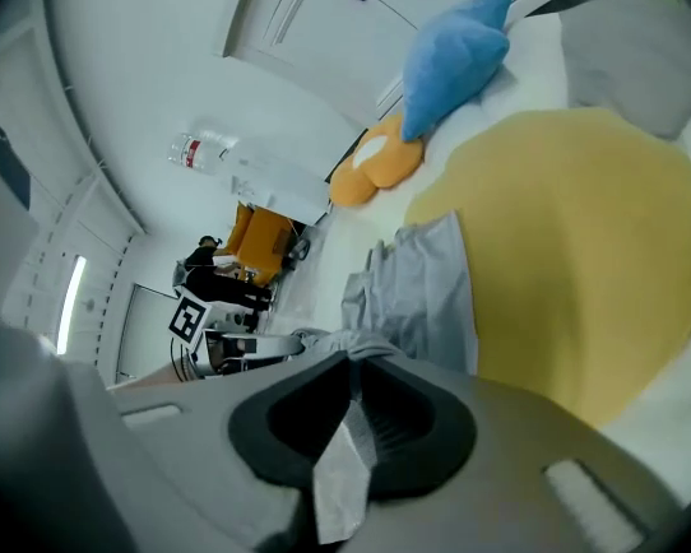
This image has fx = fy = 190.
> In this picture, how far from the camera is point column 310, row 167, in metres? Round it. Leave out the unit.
1.3
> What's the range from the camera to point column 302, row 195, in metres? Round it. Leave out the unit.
1.3
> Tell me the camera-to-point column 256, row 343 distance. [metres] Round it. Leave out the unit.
0.2
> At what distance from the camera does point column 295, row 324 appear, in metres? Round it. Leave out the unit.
1.4
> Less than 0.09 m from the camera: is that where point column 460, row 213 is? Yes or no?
no
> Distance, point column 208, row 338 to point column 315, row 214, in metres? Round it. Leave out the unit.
1.4
